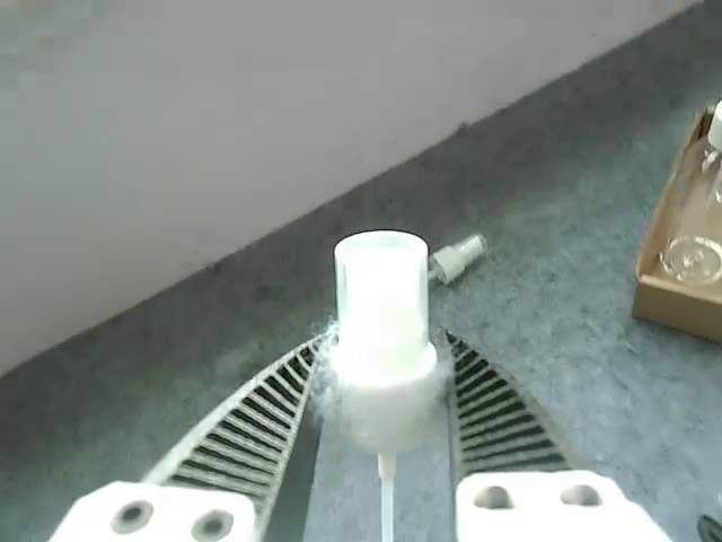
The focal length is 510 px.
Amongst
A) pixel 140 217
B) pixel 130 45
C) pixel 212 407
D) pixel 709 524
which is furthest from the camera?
pixel 140 217

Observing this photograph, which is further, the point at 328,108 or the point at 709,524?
the point at 328,108

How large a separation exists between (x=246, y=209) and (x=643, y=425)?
0.34 metres

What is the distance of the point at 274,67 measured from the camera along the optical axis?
1.243 feet

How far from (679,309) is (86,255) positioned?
16.96 inches

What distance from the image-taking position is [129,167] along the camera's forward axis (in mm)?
386

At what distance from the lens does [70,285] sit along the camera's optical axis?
1.423 feet

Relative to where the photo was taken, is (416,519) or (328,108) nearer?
(416,519)

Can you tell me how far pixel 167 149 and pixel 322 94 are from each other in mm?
127

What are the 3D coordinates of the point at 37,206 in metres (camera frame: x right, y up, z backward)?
(-0.239, 0.048, -0.378)

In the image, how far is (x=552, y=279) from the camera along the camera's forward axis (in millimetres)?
364

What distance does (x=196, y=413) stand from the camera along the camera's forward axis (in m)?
0.38

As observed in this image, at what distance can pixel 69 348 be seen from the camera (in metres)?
0.46

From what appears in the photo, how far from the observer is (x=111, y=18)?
1.040ft

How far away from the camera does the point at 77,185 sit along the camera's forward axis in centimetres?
38.0

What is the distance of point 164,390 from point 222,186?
171 millimetres

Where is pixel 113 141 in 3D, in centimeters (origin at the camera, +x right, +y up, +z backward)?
(-17.9, 9.3, -36.9)

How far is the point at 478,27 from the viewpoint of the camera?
424 mm

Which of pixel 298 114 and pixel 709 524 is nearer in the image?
pixel 709 524

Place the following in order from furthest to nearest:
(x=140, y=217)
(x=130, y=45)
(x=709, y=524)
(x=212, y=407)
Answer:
1. (x=140, y=217)
2. (x=212, y=407)
3. (x=130, y=45)
4. (x=709, y=524)

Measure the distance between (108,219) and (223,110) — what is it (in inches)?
5.06

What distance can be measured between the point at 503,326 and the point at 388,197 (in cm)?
16.8

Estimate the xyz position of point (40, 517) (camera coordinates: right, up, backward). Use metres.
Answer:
(-0.231, -0.177, -0.365)
